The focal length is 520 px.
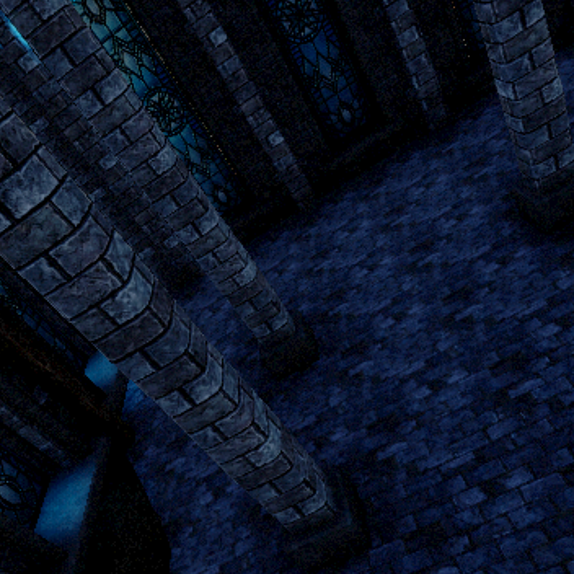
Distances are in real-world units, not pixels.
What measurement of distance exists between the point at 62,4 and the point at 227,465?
446 centimetres

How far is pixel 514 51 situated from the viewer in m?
5.89

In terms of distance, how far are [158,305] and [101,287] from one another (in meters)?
0.39

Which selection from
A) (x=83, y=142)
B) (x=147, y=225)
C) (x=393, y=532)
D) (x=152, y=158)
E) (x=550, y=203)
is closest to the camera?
(x=393, y=532)

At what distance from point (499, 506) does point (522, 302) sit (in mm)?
2650

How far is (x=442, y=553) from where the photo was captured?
4.25 meters

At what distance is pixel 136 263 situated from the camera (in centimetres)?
348

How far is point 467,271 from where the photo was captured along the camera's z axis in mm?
7138

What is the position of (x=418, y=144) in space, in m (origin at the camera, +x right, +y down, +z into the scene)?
(2.64, -2.74, 11.09)

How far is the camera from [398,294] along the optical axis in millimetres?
7540

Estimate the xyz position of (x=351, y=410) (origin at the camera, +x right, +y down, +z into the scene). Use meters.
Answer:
(0.79, 1.53, 6.21)

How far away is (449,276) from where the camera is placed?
7258 mm

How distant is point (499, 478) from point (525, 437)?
0.49m

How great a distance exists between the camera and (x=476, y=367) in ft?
18.8

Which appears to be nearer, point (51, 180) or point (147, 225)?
point (51, 180)

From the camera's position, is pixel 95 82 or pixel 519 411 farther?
pixel 95 82

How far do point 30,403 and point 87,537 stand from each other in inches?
76.5

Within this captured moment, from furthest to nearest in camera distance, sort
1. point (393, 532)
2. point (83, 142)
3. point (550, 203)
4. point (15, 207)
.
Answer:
1. point (83, 142)
2. point (550, 203)
3. point (393, 532)
4. point (15, 207)

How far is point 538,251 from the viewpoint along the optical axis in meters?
6.70

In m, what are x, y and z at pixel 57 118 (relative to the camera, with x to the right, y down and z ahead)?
(-4.16, -2.95, 10.13)

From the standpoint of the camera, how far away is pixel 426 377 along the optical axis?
6.00 metres

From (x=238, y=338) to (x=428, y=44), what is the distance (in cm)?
651
